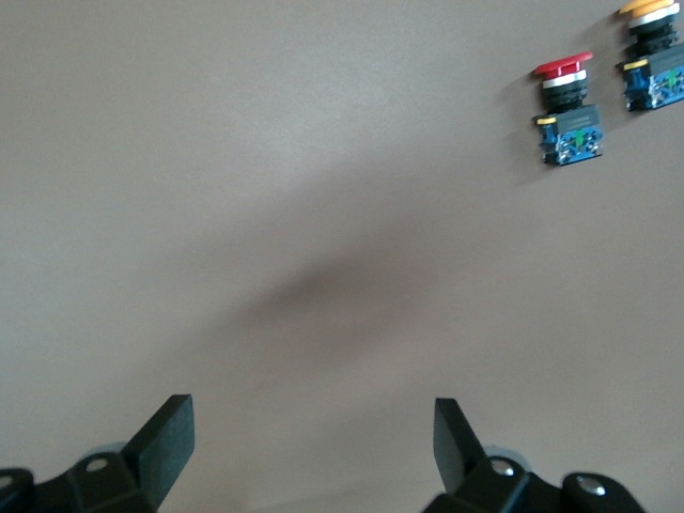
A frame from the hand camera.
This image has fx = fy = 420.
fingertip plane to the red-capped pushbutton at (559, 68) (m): 0.163
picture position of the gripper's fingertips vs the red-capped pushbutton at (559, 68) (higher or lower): lower
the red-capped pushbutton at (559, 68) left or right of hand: right
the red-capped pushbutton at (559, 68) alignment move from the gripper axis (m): 0.173 right and 0.183 up
